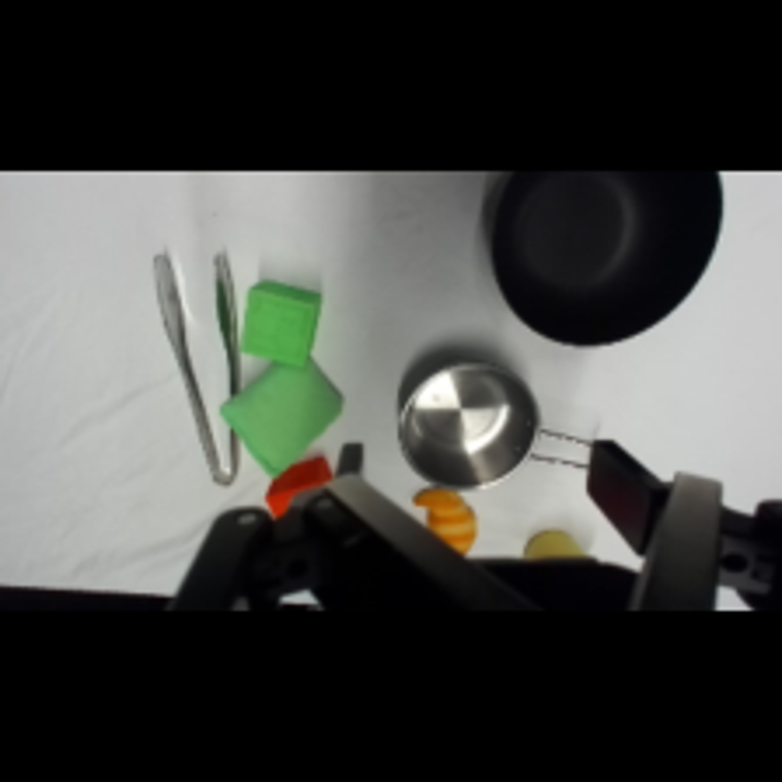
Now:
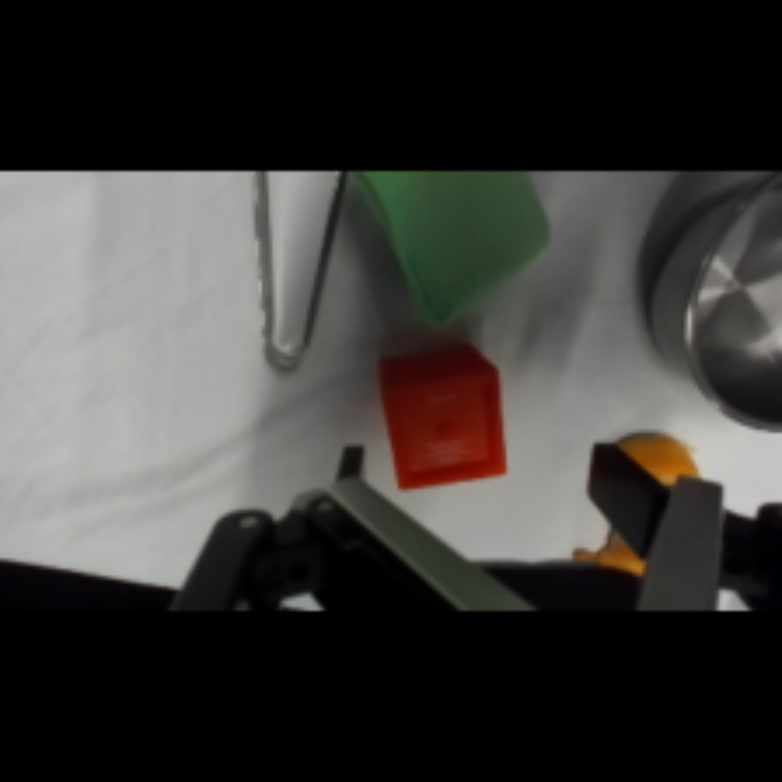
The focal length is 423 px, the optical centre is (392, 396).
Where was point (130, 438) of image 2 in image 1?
[155, 524]
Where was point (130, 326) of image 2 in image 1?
[146, 471]
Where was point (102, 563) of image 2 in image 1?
[152, 589]
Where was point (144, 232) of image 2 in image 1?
[145, 429]
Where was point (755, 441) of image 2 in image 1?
[497, 483]
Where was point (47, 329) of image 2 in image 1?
[106, 478]
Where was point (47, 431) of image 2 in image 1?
[113, 525]
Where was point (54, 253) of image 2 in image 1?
[104, 444]
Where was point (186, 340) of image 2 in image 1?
[174, 474]
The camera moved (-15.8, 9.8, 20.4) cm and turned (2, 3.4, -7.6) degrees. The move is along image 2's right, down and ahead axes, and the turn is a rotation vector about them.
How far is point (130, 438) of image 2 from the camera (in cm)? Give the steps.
Match in image 1: (155, 524)
Lens distortion: small
With the camera's turn undone = (155, 524) rotated by (-2, -3.4, 7.6) degrees = (101, 509)
Disparity in y = 509 - 438 = 71 px
Pixels from centre = 509 - 396 = 113 px
Depth = (focal length * move down - pixels from centre * move ahead) / disparity = (423 * 9.8 - 113 * 20.4) / 71 = (4145.4 - 2305.2) / 71 = 1840.2 / 71 = 25.9 cm
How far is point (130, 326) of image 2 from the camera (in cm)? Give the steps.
Match in image 1: (146, 471)
Lens distortion: small
With the camera's turn undone = (146, 471) rotated by (-2, -3.4, 7.6) degrees = (100, 453)
Disparity in y = 453 - 326 = 127 px
Pixels from centre = 453 - 396 = 57 px
Depth = (focal length * move down - pixels from centre * move ahead) / disparity = (423 * 9.8 - 57 * 20.4) / 127 = (4145.4 - 1162.8) / 127 = 2982.6 / 127 = 23.5 cm
